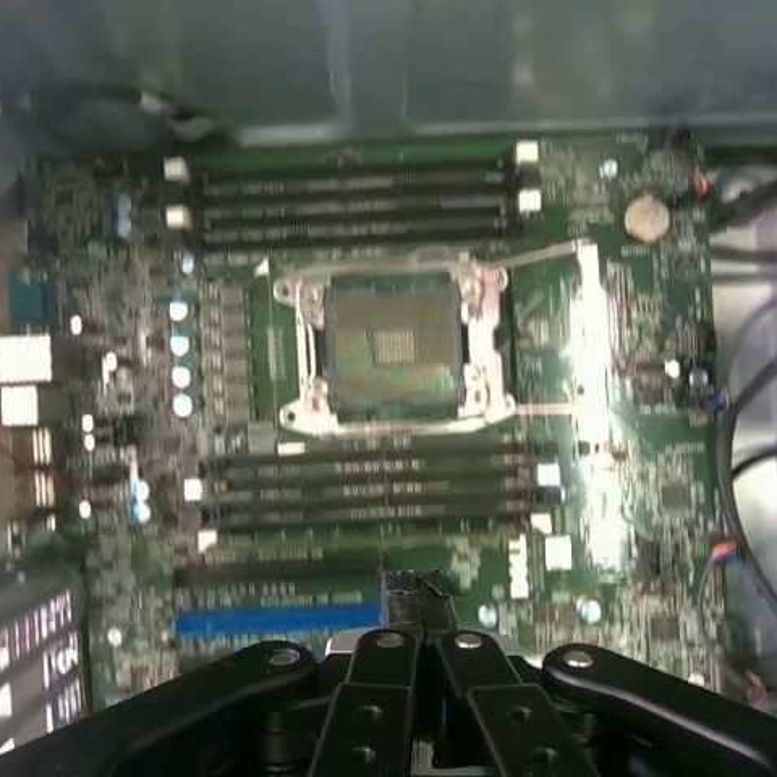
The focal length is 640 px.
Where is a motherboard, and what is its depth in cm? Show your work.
Pixel: (348, 365)
Opposite edges: (62, 430), (720, 407)
Size in the image = sqrt((720 - 62)^2 + (430 - 407)^2) = 658 px
Actual size: about 28.8 cm
Distance = focal length * actual size / size in the image = 640 * 28.8 / 658 = 28.0 cm
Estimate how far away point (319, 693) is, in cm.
10.0
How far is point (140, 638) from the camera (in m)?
0.280
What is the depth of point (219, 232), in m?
0.277
